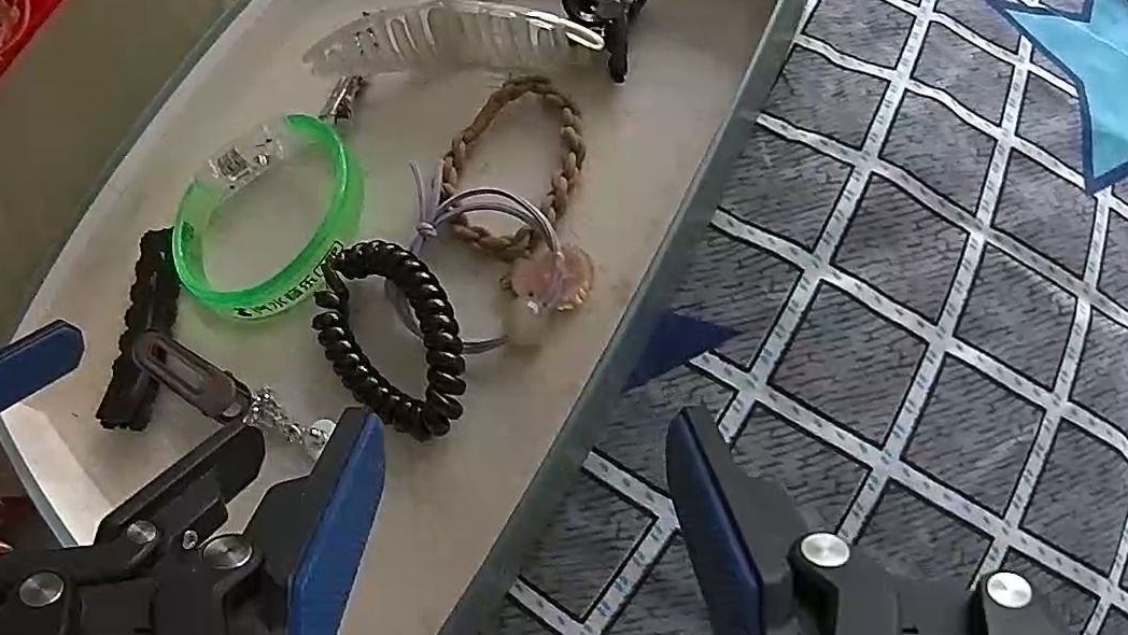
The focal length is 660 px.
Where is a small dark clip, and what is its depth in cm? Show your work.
Pixel: (608, 16)
Endpoints: (565, 12), (630, 31)
Apparent span = sqrt((630 - 565)^2 + (31 - 12)^2) = 68 px
Actual span: about 2.2 cm
Depth = focal length * actual span / apparent span = 660 * 2.2 / 68 = 21.4 cm
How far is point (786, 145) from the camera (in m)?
0.193
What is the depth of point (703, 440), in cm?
9.9
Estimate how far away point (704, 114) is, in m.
0.199
